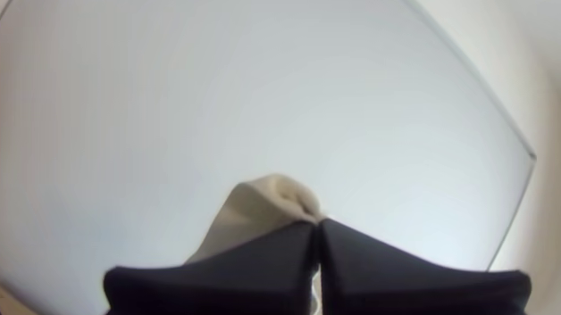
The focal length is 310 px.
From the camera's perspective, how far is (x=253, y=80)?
68.2cm

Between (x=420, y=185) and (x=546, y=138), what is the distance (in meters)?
0.866

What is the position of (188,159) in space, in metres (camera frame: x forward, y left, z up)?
(0.662, 0.205, -0.005)

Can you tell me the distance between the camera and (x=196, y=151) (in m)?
0.664

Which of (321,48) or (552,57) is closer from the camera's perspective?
(321,48)

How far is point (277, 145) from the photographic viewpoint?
71.0 cm

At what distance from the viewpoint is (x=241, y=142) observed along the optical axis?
0.689 meters

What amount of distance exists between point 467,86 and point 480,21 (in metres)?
0.275

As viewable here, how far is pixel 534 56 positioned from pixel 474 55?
1.632 ft

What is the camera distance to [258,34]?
0.675 m

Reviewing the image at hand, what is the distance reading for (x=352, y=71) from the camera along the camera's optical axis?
743 mm

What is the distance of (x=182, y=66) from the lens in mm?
640

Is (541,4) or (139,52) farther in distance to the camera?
(541,4)

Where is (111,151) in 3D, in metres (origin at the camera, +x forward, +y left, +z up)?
(0.614, 0.379, 0.010)

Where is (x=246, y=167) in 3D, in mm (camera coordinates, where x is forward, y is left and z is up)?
(696, 78, -22)

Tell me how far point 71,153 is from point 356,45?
746 mm

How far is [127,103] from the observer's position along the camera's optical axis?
2.023 ft

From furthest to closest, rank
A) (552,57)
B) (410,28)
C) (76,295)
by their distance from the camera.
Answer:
(552,57) > (410,28) > (76,295)

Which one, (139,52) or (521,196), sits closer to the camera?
(139,52)

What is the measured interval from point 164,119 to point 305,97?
0.329 metres

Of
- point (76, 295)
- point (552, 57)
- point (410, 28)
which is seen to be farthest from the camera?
point (552, 57)

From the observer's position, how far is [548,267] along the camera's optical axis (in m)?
1.177

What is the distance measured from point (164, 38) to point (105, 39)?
14.6 centimetres
